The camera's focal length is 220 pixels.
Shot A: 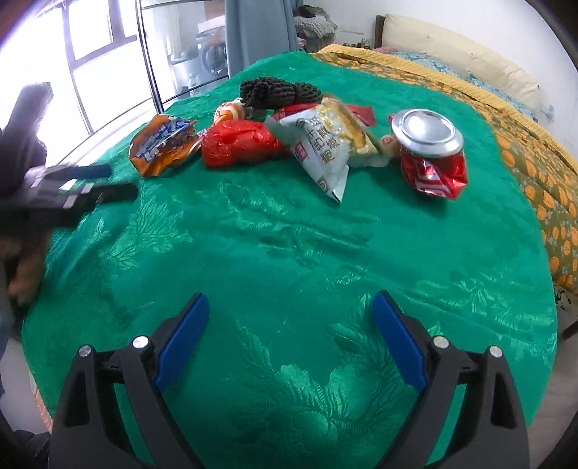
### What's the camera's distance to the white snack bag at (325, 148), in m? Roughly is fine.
0.16

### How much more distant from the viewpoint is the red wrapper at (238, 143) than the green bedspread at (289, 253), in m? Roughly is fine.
0.05

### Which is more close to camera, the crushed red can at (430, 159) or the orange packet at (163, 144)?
crushed red can

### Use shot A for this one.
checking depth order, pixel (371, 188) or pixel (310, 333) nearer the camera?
pixel (310, 333)

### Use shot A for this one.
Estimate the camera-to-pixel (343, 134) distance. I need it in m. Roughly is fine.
0.16

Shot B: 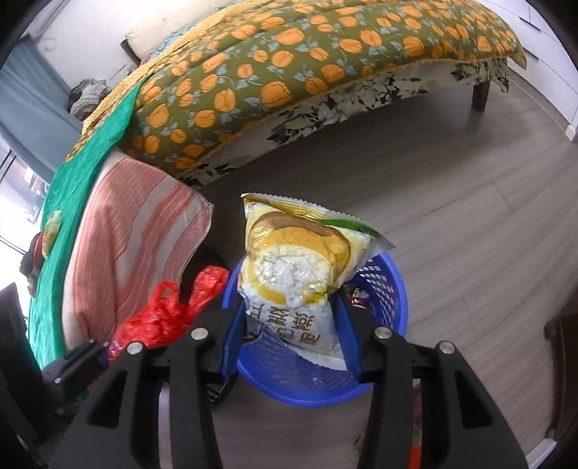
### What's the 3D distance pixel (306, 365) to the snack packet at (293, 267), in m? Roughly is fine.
0.36

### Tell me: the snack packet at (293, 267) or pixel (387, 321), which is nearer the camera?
snack packet at (293, 267)

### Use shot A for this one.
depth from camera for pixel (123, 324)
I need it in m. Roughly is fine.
0.11

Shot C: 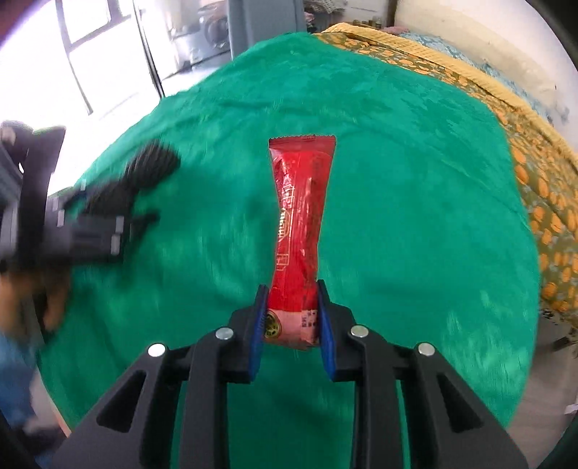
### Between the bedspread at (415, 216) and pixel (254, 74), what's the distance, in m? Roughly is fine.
0.42

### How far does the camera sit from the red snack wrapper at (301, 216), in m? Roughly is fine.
0.12

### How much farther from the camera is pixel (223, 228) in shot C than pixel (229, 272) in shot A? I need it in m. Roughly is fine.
0.05

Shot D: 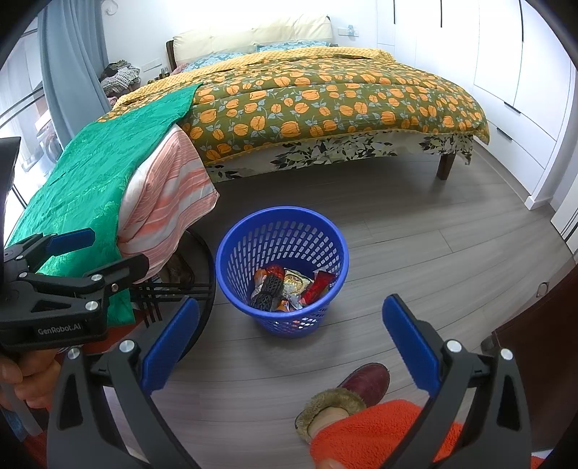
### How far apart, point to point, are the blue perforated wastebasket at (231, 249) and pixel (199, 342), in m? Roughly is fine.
0.33

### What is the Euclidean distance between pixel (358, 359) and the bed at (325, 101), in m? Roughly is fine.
0.71

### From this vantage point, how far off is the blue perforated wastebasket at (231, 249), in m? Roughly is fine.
0.47

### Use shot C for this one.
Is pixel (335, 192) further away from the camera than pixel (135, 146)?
No

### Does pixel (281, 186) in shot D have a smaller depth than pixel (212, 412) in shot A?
No

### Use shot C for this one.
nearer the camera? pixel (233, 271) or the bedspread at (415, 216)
pixel (233, 271)

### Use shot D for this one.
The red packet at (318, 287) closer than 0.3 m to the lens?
No

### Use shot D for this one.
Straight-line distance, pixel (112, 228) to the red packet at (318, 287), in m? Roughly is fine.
0.43

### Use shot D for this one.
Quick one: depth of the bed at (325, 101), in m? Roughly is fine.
0.54

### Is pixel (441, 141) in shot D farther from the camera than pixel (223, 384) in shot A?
Yes

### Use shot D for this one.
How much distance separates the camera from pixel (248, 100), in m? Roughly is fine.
0.54

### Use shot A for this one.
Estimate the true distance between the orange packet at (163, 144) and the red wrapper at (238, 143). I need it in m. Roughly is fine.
0.09

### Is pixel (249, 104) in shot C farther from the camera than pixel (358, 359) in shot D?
No

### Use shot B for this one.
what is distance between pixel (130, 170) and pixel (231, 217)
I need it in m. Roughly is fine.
0.45

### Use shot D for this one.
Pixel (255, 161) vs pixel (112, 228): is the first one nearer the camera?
No

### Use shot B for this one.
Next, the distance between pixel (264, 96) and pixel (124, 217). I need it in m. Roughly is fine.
0.29

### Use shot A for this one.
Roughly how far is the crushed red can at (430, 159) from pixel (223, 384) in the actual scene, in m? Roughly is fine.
0.20

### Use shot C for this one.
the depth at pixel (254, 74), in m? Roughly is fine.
0.37

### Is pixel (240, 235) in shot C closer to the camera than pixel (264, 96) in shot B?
Yes

